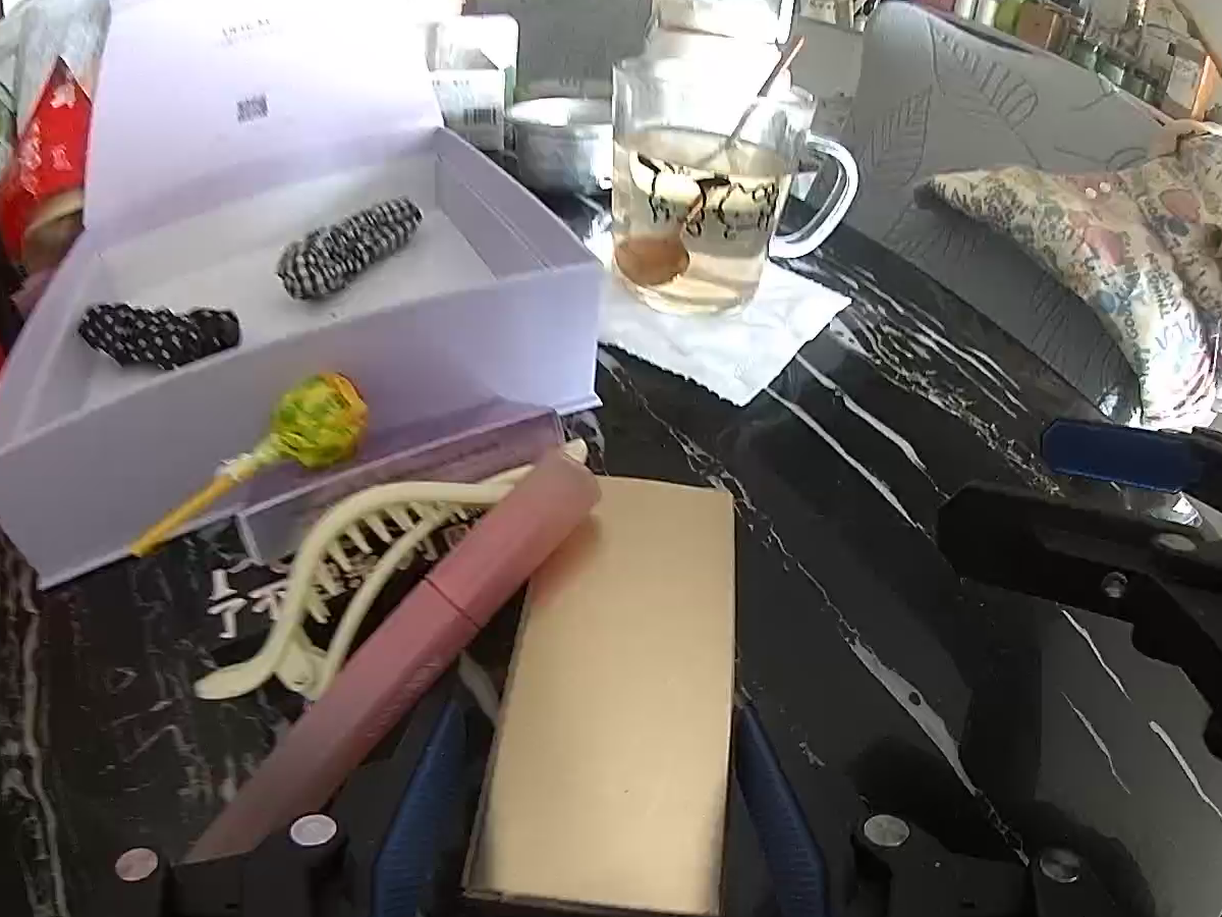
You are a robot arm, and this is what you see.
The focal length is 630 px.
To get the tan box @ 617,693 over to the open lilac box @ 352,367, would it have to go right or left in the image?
left

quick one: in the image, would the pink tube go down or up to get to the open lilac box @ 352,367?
up

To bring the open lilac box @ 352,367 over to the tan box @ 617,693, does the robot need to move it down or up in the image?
down

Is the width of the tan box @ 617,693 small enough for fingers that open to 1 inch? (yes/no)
no

